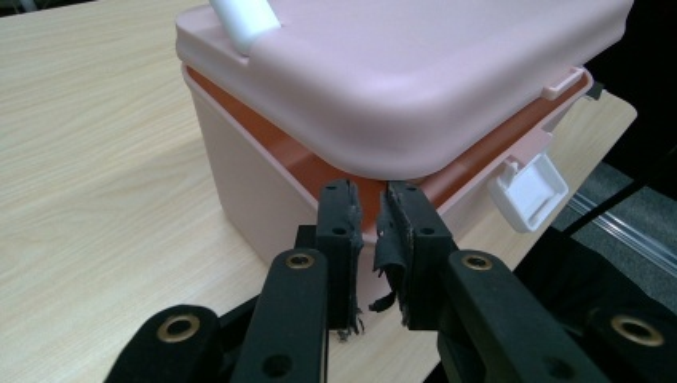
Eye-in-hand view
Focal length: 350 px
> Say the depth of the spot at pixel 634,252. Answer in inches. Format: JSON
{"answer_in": 44.5}
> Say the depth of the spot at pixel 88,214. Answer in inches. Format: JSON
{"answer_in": 10.3}
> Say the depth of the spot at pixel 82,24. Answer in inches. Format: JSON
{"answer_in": 16.9}
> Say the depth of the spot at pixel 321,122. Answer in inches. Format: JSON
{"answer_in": 4.1}
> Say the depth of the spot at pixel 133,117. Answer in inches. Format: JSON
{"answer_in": 13.2}
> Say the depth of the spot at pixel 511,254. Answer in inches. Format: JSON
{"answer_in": 11.0}
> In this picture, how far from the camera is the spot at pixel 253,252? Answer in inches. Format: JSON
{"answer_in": 10.1}
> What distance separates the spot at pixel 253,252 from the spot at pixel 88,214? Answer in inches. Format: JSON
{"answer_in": 5.1}
